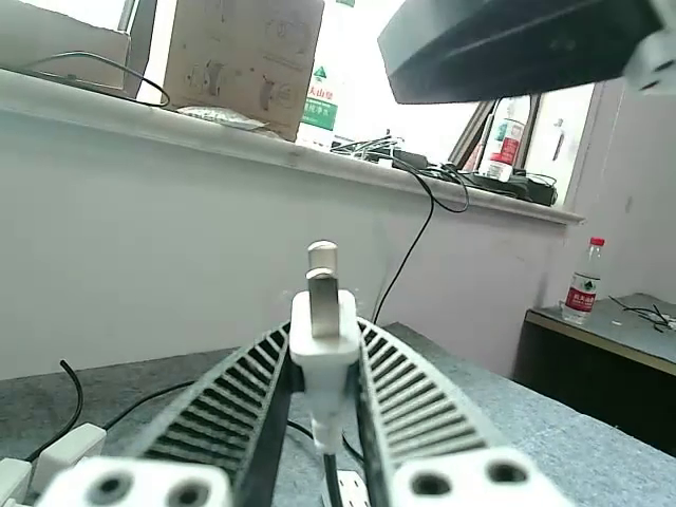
Query: The white two-prong plug at (324, 318) vs the point at (164, 35): is the first one nearer the camera? Answer yes or no.
Result: yes
Query: Determine the additional camera distance of the point at (672, 210) over the point at (379, 286). [inches] Answer in a sentence.
Result: Along the depth axis, the point at (672, 210) lies beyond the point at (379, 286) by 32.1 inches.
Query: Pick the nearer of the point at (614, 166) and the point at (587, 439). Answer in a sentence.
Result: In this photo, of the point at (614, 166) and the point at (587, 439), the one closer to the camera is the point at (587, 439).
Query: Report the depth value at the point at (330, 331). [inches] Answer in a sentence.
Result: The point at (330, 331) appears at a camera distance of 4.6 inches.
Query: What's the depth of the point at (303, 280) in this frame, in inches? Answer in a sentence.
Result: The depth at the point at (303, 280) is 25.5 inches.
Query: The point at (614, 166) from the point at (330, 331), distance, in inches? Answer in a sentence.
Result: The direct distance between the point at (614, 166) and the point at (330, 331) works out to 50.5 inches.
Query: What's the straight distance from the white two-prong plug at (324, 318) over to the point at (164, 35), in inches? Answer in a sentence.
Result: The 3D distance between the white two-prong plug at (324, 318) and the point at (164, 35) comes to 17.0 inches.
